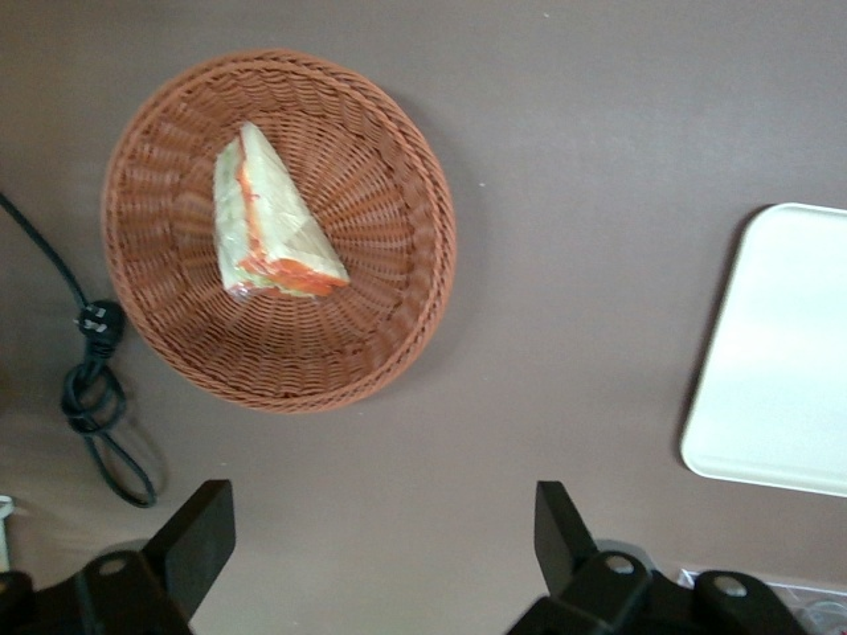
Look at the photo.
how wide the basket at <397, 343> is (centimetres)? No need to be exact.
29
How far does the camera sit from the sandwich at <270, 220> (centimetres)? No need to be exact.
36
